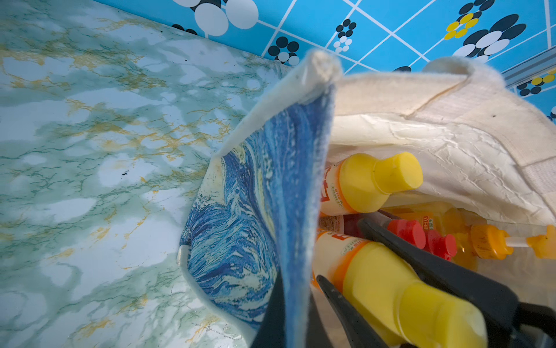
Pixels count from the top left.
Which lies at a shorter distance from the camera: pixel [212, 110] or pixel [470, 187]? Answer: Pixel [470, 187].
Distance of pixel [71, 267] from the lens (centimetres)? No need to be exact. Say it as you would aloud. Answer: Twenty-one centimetres.
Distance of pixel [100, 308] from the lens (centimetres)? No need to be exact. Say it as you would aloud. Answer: Twenty-one centimetres.
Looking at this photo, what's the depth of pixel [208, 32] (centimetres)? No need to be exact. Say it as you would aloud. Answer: Thirty-six centimetres.
